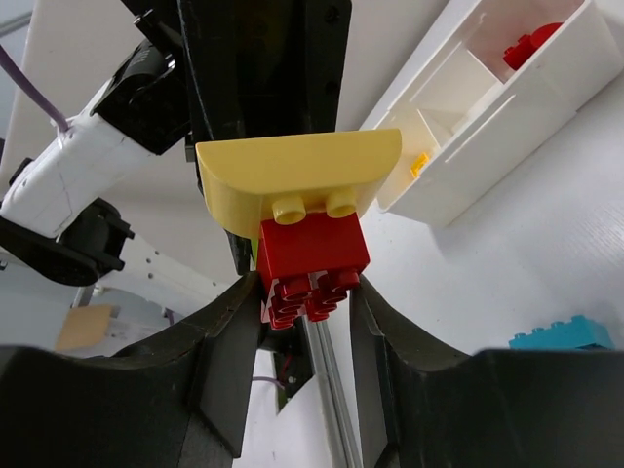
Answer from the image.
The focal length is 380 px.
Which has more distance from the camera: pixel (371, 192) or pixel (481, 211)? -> pixel (481, 211)
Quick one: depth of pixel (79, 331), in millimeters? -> approx. 781 mm
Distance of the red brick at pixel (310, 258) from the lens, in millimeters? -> approx. 115 mm
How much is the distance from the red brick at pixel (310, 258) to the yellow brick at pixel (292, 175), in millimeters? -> approx. 25 mm
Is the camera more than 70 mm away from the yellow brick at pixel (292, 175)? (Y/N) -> Y
